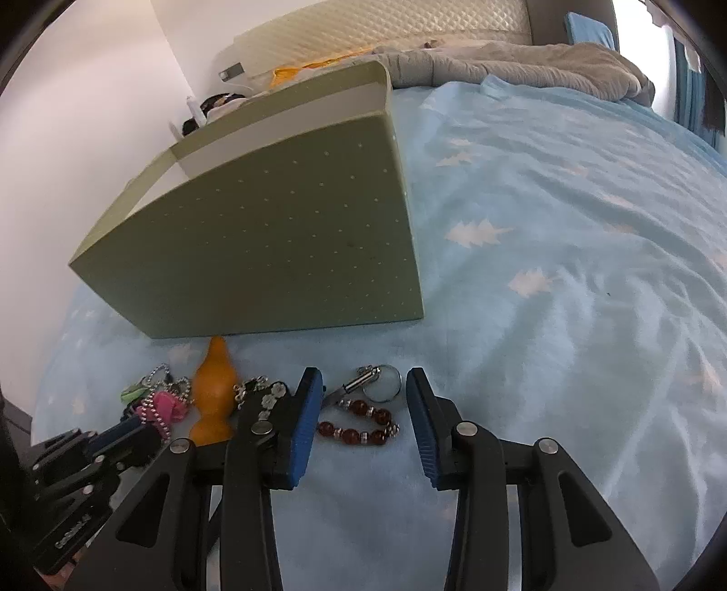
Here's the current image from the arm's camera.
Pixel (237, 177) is 9.7 centimetres above the bed.
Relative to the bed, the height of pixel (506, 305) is 0.0 centimetres.
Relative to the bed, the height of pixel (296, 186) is 8.7 centimetres.
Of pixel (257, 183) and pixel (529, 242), pixel (529, 242) is lower.
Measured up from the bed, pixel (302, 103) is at 8.7 centimetres.
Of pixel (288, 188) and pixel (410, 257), pixel (288, 188) is higher.
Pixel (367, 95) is 7.8 centimetres above the bed.
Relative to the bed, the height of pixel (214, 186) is 9.7 centimetres.
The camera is 12.4 centimetres above the bed.
